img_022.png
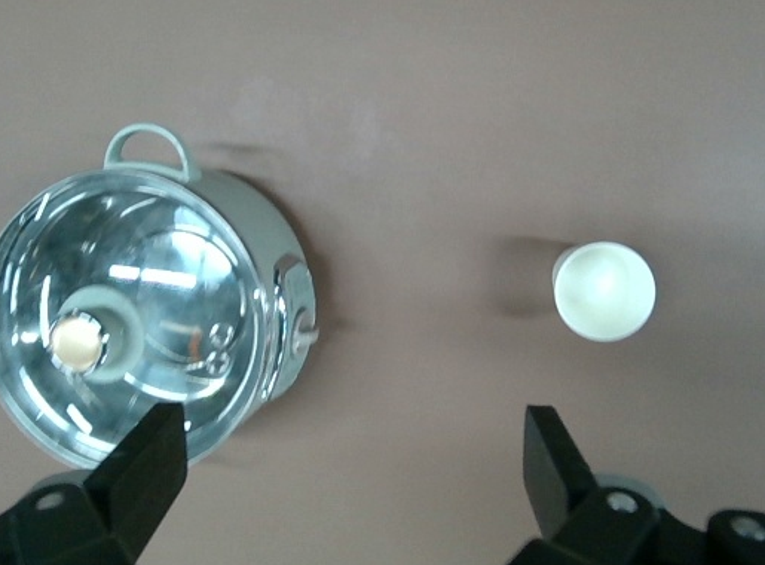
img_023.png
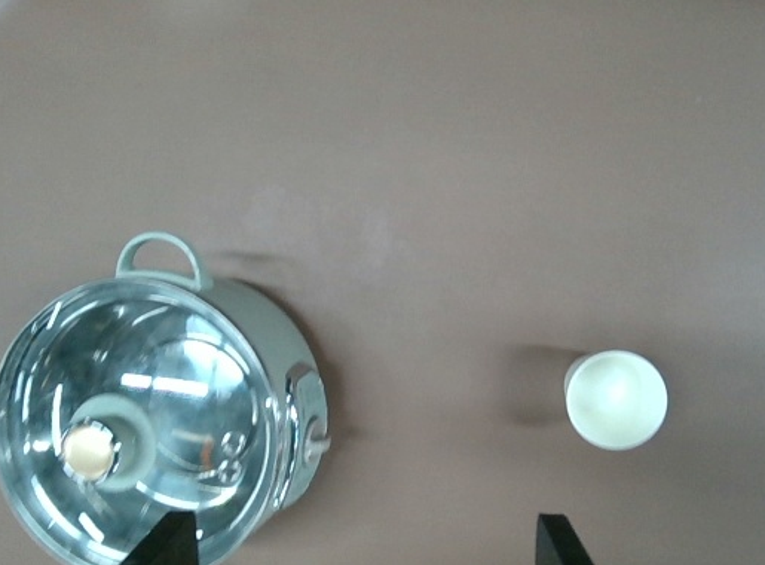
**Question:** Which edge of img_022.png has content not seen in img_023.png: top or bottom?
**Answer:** Bottom

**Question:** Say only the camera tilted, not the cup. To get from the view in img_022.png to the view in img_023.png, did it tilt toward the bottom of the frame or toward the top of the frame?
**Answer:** Toward the top of the frame

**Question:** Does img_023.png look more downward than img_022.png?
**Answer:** No

